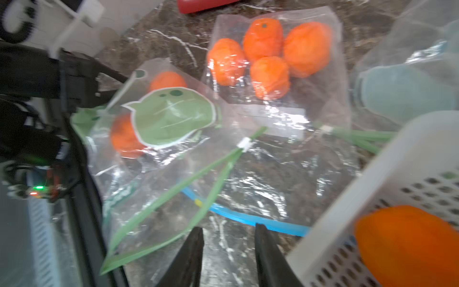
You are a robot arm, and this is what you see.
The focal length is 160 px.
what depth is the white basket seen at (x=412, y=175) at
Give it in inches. 6
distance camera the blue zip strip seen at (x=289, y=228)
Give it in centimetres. 21
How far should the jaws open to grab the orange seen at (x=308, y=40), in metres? 0.07
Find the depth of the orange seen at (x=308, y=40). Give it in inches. 9
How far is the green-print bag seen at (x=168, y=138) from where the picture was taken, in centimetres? 22
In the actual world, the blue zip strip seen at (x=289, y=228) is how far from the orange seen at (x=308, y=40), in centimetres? 25
